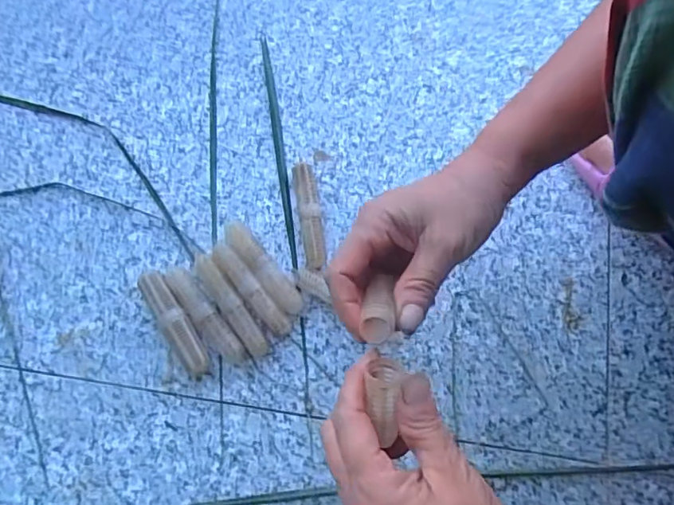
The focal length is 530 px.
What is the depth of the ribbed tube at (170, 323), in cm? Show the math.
Edges: (143, 273), (204, 374)
Real size ≈ 9.5 cm
Apparent size = sqrt((204 - 143)^2 + (374 - 273)^2) = 118 px
Distance from the camera = focal length * real size / apparent size = 530 * 9.5 / 118 = 42.7 cm
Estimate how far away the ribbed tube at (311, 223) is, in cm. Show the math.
Edges: (301, 162), (318, 271)
Real size ≈ 9.5 cm
Apparent size = sqrt((318 - 301)^2 + (271 - 162)^2) = 110 px
Distance from the camera = focal length * real size / apparent size = 530 * 9.5 / 110 = 45.8 cm
